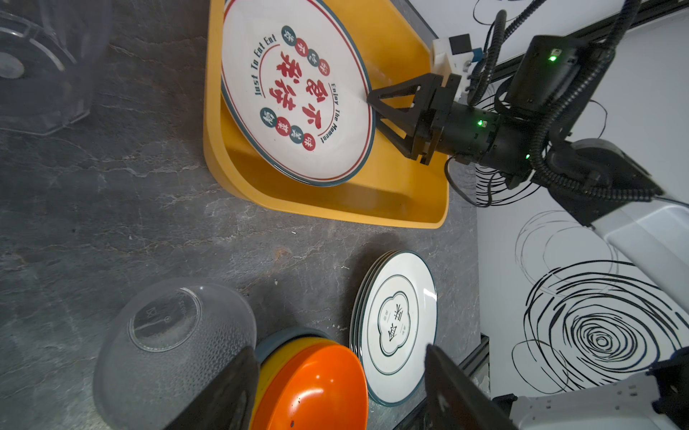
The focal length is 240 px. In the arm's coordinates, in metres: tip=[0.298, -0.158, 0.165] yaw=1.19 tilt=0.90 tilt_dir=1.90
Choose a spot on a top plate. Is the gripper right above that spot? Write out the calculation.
Top plate: at (295, 78)
Spot straight below the gripper: (210, 292)
Gap right in the image ≈ 0.073 m
Gap up in the image ≈ 0.205 m
Image right, in the arm's axes = (cos(yaw), sin(yaw)) = (cos(1.19), sin(1.19)) = (0.372, 0.928)
Image up, in the arm's axes = (-sin(yaw), cos(yaw)) = (-0.928, 0.372)
Move = gap right × image right + gap up × image up = 0.073 × (0.372, 0.928) + 0.205 × (-0.928, 0.372) = (-0.163, 0.144) m
Target = tip + move = (0.298, -0.158) + (-0.163, 0.144) = (0.135, -0.014) m
Distance to move = √((-0.163)² + 0.144²) = 0.217 m
Lined up (within 0.02 m)? 0.217 ≥ 0.02, so no
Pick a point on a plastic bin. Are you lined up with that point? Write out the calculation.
Plastic bin: at (395, 194)
Spot straight below the gripper: (210, 292)
Gap right in the image ≈ 0.280 m
Gap up in the image ≈ 0.110 m
Image right, in the arm's axes = (cos(yaw), sin(yaw)) = (cos(1.19), sin(1.19)) = (0.372, 0.928)
Image up, in the arm's axes = (-sin(yaw), cos(yaw)) = (-0.928, 0.372)
Move = gap right × image right + gap up × image up = 0.280 × (0.372, 0.928) + 0.110 × (-0.928, 0.372) = (0.002, 0.301) m
Target = tip + move = (0.298, -0.158) + (0.002, 0.301) = (0.300, 0.143) m
Distance to move = √(0.002² + 0.301²) = 0.301 m
Lined up (within 0.02 m)? 0.301 ≥ 0.02, so no
